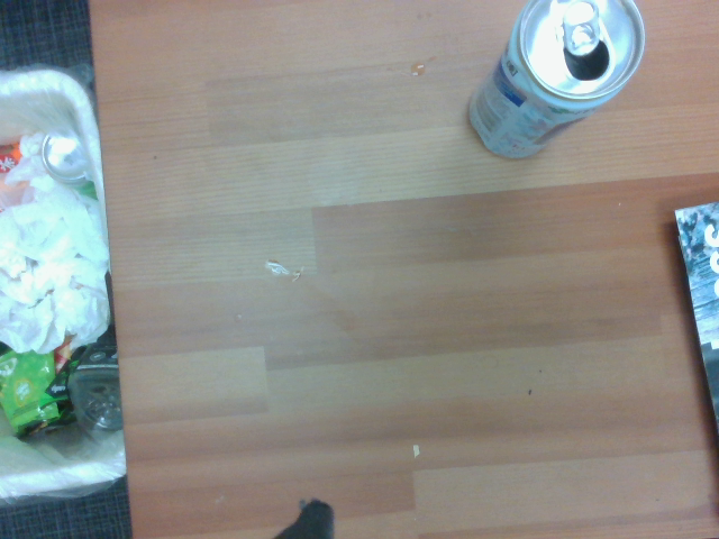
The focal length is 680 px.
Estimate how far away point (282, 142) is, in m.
0.50
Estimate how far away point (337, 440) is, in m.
0.49
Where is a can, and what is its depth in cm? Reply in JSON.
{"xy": [573, 53], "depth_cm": 35.4}
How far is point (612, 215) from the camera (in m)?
0.50
